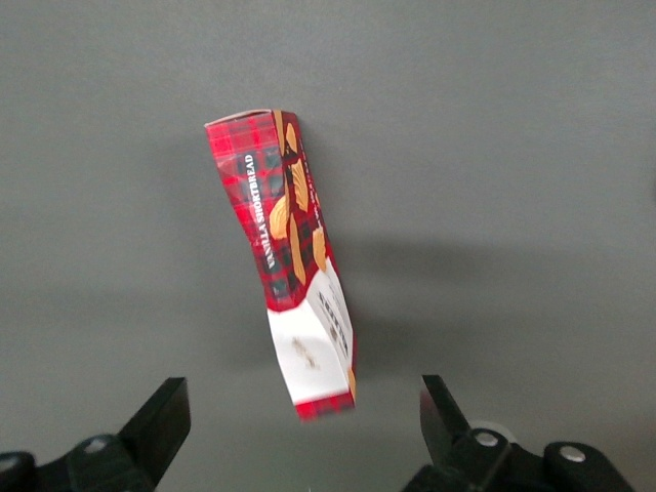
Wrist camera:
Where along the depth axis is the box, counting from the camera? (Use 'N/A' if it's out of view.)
approx. 26.2 cm
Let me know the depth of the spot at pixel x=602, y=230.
approx. 34.1 cm
